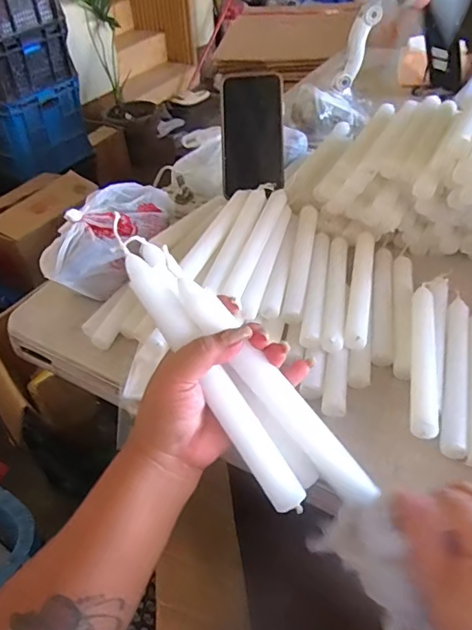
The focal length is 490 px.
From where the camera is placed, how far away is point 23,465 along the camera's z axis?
1.064 metres

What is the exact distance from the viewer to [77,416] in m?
0.849

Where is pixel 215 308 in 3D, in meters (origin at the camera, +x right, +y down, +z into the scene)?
(-0.014, -0.004, 0.328)

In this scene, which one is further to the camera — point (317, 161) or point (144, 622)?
point (317, 161)

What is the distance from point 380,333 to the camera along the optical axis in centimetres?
52.9

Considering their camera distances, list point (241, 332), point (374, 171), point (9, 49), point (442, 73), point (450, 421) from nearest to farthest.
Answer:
point (241, 332) < point (450, 421) < point (374, 171) < point (442, 73) < point (9, 49)

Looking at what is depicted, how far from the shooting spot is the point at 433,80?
108.0cm

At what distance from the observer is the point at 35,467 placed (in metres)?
1.080

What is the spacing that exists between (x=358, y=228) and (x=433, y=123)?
0.155 metres

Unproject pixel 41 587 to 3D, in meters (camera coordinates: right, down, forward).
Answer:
(-0.127, 0.178, 0.300)

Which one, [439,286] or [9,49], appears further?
[9,49]

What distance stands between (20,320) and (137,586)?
400mm

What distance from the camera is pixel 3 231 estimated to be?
1.506m

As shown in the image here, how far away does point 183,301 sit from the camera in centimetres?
32.3

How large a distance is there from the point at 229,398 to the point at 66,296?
40.9cm

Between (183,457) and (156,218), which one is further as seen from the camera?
(156,218)

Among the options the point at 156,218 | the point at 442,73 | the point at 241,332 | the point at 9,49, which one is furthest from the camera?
the point at 9,49

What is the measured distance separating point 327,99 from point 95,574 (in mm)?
870

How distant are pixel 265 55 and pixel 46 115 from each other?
0.855 metres

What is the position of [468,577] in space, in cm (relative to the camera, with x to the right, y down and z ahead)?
(12.5, 14.2, 26.5)

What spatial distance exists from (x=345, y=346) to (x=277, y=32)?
1.667 m

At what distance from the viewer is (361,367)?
1.647 ft

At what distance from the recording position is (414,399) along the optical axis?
0.441 metres
